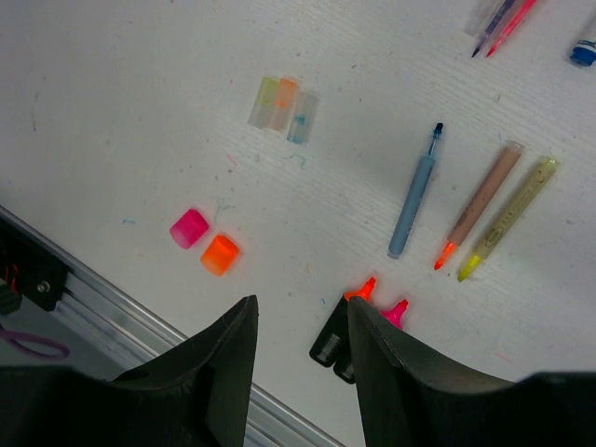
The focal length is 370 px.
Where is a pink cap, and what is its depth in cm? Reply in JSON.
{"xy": [191, 225], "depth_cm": 33.3}
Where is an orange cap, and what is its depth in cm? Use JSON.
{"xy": [222, 250], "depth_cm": 33.2}
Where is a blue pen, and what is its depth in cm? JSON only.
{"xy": [421, 179], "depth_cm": 26.5}
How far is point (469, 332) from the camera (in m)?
0.293
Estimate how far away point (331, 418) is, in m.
0.358
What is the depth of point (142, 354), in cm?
41.2
